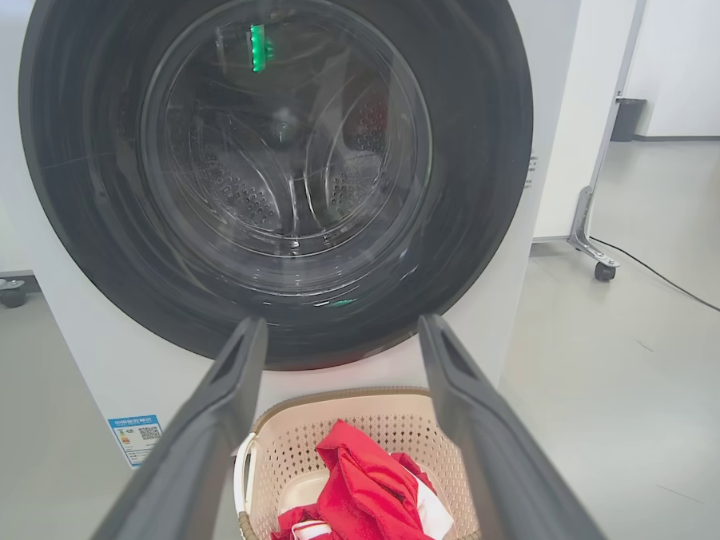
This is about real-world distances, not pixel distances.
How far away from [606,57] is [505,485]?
1.191 m

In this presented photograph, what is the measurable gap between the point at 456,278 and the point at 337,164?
18.3 centimetres

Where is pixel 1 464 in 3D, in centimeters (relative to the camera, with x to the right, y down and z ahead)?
(-56.3, 30.8, 57.1)

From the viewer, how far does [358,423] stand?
55.5 cm

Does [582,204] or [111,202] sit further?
[582,204]

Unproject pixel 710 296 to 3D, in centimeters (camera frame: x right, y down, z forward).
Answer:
(90.1, 6.9, 103.6)

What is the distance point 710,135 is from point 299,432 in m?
3.763

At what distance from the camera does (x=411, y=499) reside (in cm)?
44.0

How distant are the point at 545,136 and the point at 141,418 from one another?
601 millimetres

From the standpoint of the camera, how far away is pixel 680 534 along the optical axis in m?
0.513

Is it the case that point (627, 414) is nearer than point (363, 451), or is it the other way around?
point (363, 451)

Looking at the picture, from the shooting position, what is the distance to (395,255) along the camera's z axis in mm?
441

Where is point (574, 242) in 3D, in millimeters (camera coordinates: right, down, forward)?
(644, -82, 1211)

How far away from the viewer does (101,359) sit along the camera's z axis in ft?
1.500

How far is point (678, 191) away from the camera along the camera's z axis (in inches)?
71.60

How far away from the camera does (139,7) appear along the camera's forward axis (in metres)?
0.293

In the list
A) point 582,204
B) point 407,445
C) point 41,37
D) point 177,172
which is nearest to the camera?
point 41,37

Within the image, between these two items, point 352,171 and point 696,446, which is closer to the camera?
point 352,171

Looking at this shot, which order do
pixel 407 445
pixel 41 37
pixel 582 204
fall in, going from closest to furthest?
pixel 41 37
pixel 407 445
pixel 582 204

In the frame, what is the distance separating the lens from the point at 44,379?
2.403 ft

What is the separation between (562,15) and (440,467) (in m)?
0.535

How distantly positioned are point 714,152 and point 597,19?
2.443 m

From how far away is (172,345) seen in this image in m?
0.462
